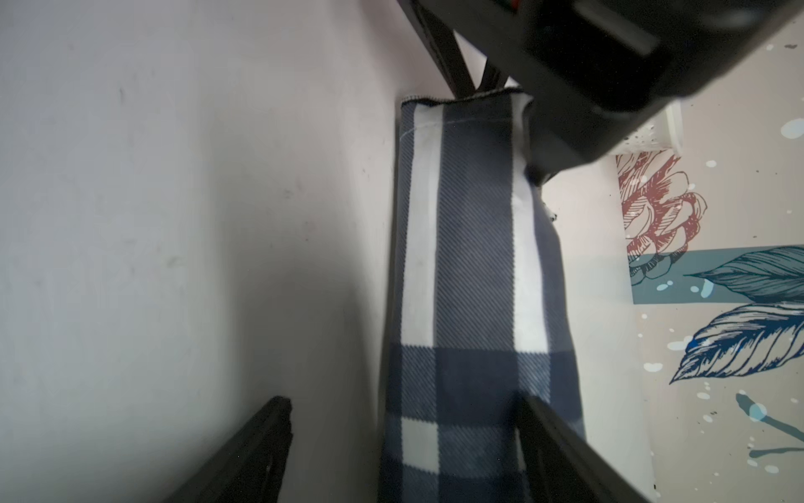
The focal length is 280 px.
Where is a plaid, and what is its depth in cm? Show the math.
Location: (481, 343)
Edges: (392, 293), (564, 303)
Apparent size = √((564 - 392)² + (303 - 293)²) = 172 px
True size ≈ 6.4 cm
Distance = focal length × true size / apparent size = 280 × 6.4 / 172 = 10.4 cm
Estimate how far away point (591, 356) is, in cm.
36.1
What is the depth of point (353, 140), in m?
0.122
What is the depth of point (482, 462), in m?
0.090
